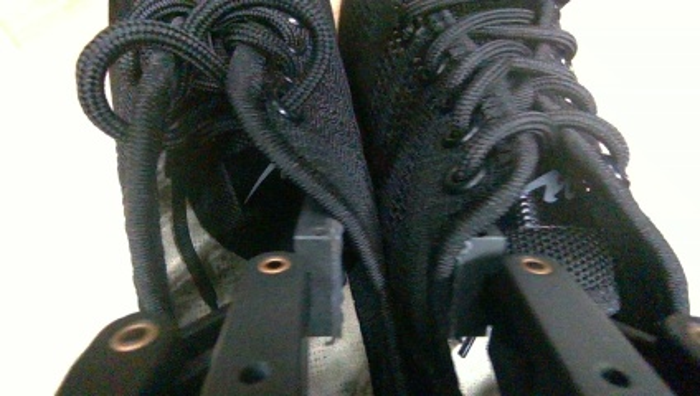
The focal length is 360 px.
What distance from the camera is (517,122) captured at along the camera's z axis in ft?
0.27

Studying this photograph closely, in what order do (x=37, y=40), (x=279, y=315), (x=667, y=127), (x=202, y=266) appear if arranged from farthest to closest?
1. (x=667, y=127)
2. (x=37, y=40)
3. (x=202, y=266)
4. (x=279, y=315)

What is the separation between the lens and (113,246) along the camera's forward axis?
16.7cm

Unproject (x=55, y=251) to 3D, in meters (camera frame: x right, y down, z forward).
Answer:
(-0.137, 0.025, 0.165)

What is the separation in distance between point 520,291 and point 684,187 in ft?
0.62

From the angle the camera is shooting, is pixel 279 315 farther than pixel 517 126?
No

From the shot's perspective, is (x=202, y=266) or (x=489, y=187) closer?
(x=489, y=187)

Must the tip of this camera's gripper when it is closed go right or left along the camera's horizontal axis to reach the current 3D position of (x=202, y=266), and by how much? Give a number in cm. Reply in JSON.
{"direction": "left", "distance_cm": 7.3}

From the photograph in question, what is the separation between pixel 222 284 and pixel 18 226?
104mm

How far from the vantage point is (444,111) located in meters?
0.09

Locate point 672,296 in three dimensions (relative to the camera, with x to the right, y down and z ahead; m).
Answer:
(0.070, 0.021, 0.076)

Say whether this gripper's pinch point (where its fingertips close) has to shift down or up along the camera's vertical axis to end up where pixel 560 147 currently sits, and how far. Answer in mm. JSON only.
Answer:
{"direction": "up", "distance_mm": 19}

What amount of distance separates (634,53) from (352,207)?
0.21 metres

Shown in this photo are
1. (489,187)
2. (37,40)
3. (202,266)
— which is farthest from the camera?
(37,40)

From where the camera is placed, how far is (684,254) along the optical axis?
182mm

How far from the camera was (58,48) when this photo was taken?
0.17m

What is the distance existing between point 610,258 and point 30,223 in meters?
0.23

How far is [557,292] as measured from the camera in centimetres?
6.6

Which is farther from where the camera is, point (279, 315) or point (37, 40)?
point (37, 40)

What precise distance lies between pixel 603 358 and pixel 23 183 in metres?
0.23

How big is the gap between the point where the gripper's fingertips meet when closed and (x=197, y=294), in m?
0.09

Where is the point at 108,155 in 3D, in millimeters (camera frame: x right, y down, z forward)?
(-118, -20, 174)

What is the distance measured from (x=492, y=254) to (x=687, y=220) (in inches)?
7.05

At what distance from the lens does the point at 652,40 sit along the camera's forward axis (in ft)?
0.66

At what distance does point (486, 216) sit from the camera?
7.8cm

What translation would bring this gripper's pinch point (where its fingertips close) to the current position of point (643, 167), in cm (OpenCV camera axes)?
(14.7, -2.3, 7.6)

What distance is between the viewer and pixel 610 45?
0.20m
